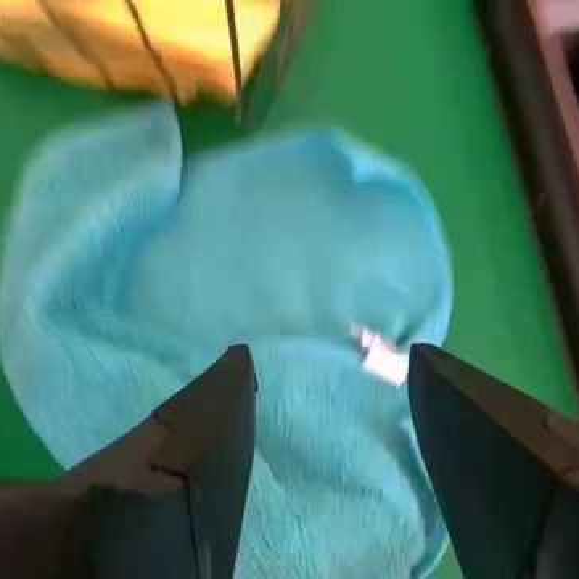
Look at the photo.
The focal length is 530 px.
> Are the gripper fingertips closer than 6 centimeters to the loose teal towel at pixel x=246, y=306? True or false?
False.
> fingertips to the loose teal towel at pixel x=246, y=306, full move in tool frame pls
Left by 2.5 centimeters, down by 3.0 centimeters, forward by 11.3 centimeters.
